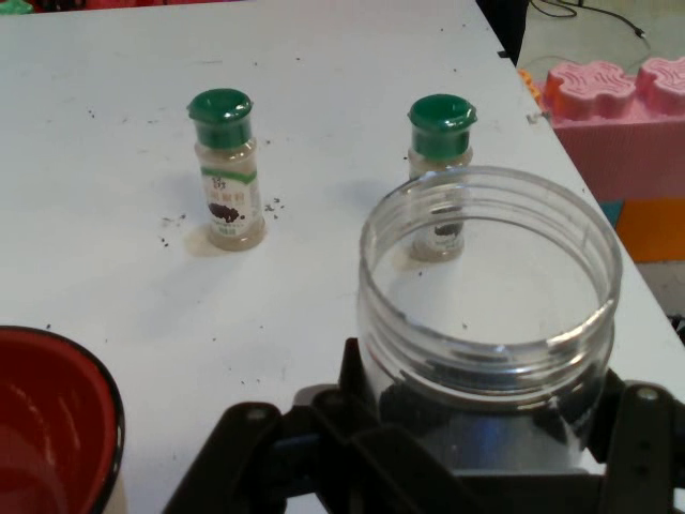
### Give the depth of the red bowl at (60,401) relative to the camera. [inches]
Its depth is about 12.2 in.

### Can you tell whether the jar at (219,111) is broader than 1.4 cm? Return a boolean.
true

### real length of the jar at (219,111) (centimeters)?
I make the jar at (219,111) about 10.8 cm.

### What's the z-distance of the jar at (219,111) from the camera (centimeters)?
The camera is 38.0 cm from the jar at (219,111).

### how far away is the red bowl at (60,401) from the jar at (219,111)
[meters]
Around 0.180 m.

